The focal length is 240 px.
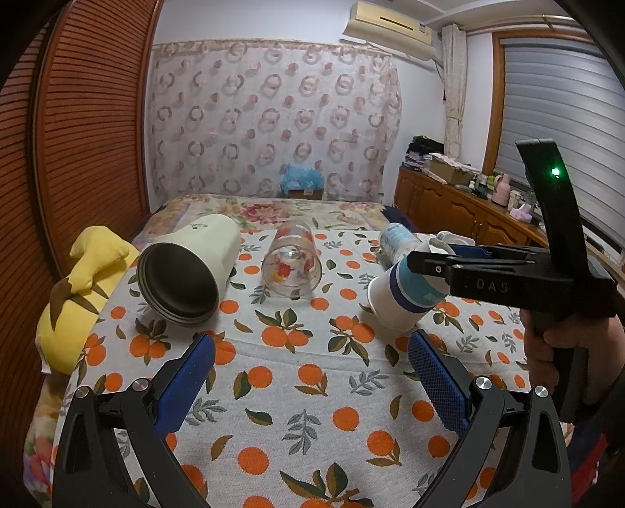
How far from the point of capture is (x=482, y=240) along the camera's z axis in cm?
128.7

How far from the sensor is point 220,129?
5.675 feet

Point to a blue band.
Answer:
[400,295]

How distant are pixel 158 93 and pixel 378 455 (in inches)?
98.39

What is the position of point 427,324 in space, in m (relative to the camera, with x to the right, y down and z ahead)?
(0.136, 0.068, 0.254)

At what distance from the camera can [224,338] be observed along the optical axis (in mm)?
212

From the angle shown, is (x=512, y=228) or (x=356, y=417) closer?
(x=356, y=417)

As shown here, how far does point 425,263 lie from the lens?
0.17 metres

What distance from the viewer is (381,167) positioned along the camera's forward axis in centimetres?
211.8

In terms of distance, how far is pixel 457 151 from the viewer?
5.767ft

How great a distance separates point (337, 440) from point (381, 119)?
2.38 m

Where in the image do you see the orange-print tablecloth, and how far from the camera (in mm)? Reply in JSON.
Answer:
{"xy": [297, 375], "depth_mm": 189}

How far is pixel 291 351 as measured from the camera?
210 millimetres

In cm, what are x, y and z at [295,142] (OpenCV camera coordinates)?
(-14.7, -109.8, 194.4)

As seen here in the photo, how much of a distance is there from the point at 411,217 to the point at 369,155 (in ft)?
2.32

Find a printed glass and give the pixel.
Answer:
(291, 266)

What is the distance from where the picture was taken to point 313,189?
6.615 ft

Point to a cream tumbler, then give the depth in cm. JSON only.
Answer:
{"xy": [188, 270], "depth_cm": 26.2}

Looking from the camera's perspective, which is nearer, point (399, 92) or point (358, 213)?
point (358, 213)

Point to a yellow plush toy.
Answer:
[78,289]

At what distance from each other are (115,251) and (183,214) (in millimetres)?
705
